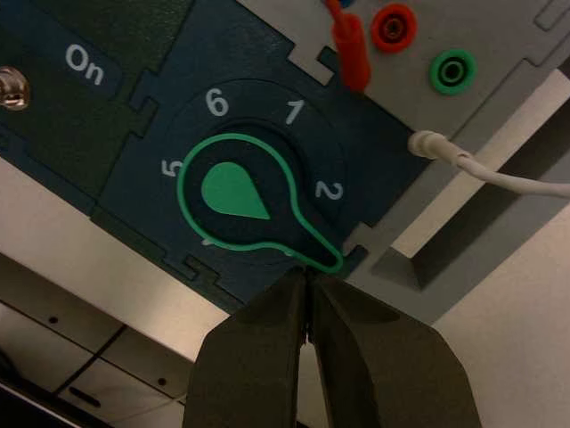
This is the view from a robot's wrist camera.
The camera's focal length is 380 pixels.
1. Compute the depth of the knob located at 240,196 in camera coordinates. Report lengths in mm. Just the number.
127
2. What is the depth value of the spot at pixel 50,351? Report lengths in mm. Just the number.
434
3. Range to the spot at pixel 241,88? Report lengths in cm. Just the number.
13.5
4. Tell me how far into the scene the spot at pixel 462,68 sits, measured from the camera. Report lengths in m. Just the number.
0.122
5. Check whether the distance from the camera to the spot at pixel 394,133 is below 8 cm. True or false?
false
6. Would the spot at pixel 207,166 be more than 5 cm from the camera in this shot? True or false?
true
